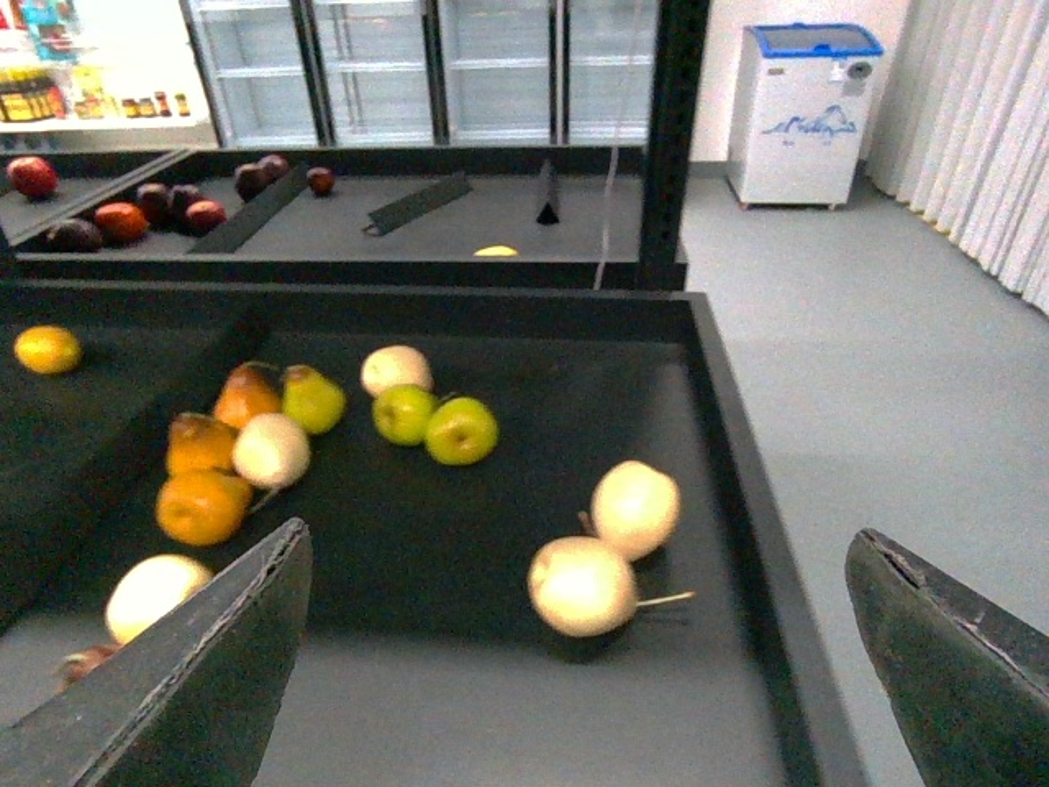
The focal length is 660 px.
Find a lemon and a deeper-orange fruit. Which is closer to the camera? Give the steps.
Lemon: at (45, 348), depth ≈ 86.7 cm
Deeper-orange fruit: at (202, 504), depth ≈ 61.8 cm
Compare the depths: 61.8 < 86.7
Closer to the camera: deeper-orange fruit
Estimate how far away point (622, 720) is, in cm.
47.6
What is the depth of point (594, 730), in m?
0.470
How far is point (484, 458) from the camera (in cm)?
75.2
